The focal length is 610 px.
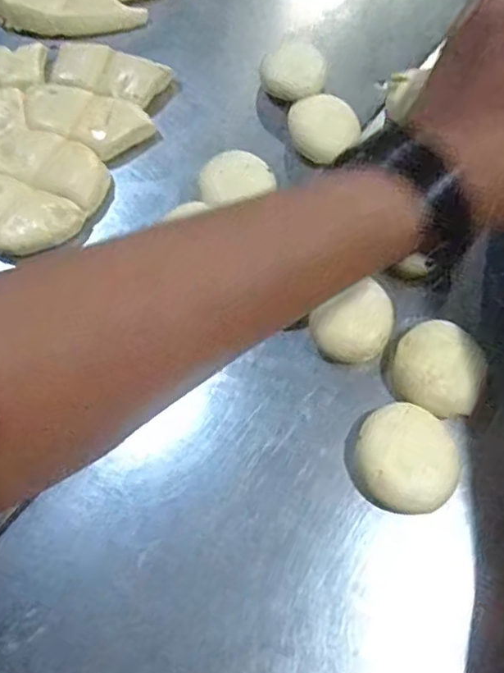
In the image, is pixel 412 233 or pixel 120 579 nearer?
pixel 412 233

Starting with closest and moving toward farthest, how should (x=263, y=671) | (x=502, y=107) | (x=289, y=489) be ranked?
1. (x=502, y=107)
2. (x=263, y=671)
3. (x=289, y=489)

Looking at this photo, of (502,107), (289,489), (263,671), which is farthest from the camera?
(289,489)

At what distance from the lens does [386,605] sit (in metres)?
0.37

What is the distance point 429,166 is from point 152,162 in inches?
12.36

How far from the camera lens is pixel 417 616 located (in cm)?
36.2

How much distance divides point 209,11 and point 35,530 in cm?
48.4

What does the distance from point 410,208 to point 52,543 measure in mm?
307

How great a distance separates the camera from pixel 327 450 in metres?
0.40

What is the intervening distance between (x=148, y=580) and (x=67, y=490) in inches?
3.07

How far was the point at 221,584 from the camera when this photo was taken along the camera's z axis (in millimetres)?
377

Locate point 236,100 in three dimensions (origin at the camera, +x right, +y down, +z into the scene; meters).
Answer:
(-0.014, -0.207, 0.527)

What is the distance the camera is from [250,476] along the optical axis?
0.40 m

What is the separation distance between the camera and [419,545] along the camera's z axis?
375mm

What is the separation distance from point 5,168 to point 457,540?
432 millimetres

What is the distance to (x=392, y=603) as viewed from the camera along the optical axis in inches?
14.42

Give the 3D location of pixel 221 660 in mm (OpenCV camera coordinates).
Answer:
(-18, 187, 361)

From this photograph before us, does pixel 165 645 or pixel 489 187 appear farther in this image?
pixel 165 645

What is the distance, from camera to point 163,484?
1.307ft

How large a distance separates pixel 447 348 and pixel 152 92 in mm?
326

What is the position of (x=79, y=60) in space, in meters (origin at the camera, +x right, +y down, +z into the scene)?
(-0.158, -0.252, 0.538)

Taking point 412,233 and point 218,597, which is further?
point 218,597

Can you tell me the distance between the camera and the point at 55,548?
0.39 m
